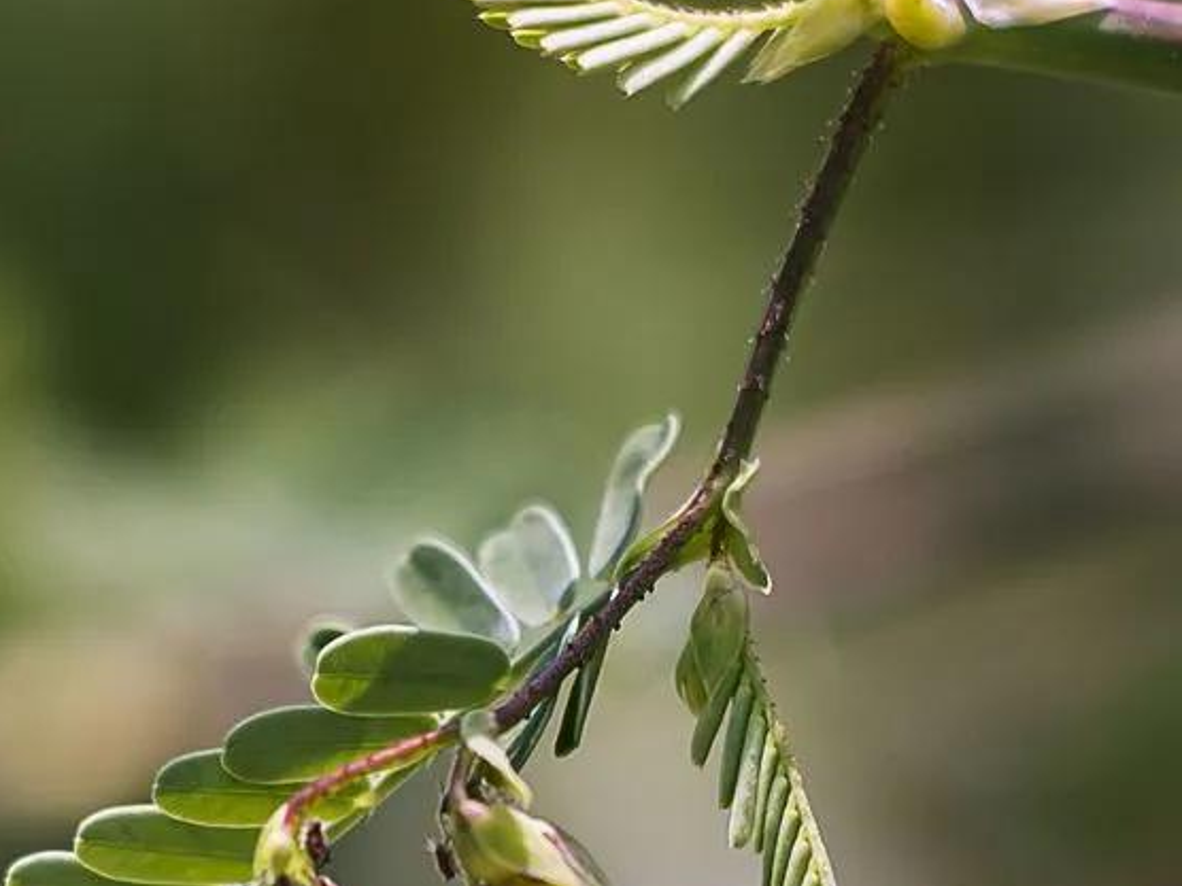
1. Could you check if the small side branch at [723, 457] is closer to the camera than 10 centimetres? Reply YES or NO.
NO.
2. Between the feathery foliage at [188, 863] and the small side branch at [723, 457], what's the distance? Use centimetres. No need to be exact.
approx 3 centimetres
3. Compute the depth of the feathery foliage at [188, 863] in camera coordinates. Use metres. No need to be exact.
It's roughly 0.20 metres from the lens.
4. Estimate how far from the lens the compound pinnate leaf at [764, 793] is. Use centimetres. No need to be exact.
Around 19 centimetres.
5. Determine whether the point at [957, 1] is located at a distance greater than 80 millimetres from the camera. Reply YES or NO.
YES.
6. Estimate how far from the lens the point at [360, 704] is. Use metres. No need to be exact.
Roughly 0.19 metres from the viewpoint.
